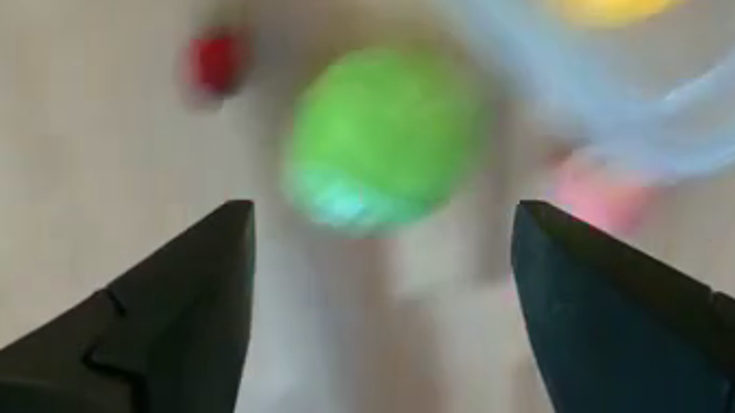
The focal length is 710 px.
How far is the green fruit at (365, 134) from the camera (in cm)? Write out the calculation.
Actual size ≈ 5.2 cm
Edge pixels: (295, 113), (471, 168)
Size in the image = √((471 - 295)² + (168 - 113)²) = 184 px
Distance = focal length · actual size / size in the image = 710 · 5.2 / 184 = 20.1 cm
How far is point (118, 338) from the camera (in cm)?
6.3
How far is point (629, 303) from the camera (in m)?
0.074
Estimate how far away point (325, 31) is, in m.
0.209
